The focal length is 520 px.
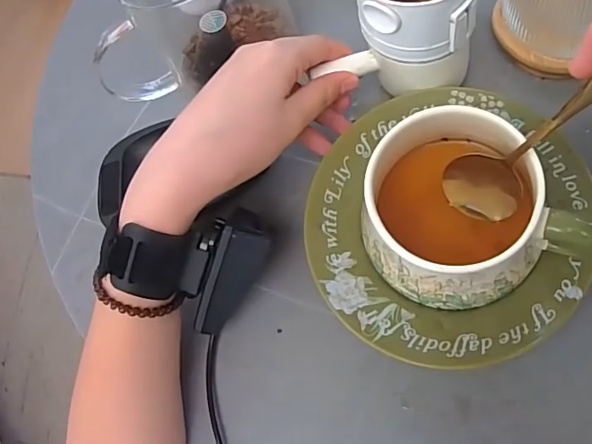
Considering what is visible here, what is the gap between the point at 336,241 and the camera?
0.287 metres

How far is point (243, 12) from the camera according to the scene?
0.383m

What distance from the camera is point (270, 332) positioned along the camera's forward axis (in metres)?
0.306

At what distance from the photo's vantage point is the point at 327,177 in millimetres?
299

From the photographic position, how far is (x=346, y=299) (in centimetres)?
27.2

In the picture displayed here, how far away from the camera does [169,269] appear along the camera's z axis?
0.258m

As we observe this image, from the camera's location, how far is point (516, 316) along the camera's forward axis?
0.246 meters
